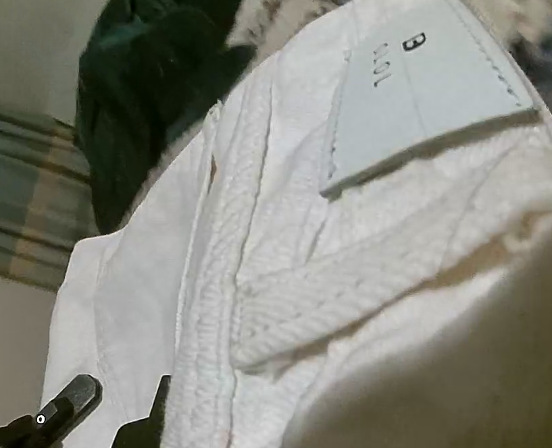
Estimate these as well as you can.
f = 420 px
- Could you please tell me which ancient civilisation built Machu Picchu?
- Machu Picchu was built by the Inca civilisation.
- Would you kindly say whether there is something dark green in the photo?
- Yes, there is.
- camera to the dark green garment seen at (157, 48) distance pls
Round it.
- It's roughly 96 cm from the lens.
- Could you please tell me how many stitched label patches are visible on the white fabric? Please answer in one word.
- One
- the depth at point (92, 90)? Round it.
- Looks like 100 cm.
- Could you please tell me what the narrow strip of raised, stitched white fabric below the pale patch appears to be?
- A belt loop
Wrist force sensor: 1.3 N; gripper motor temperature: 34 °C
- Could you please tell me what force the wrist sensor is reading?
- 1.3 N
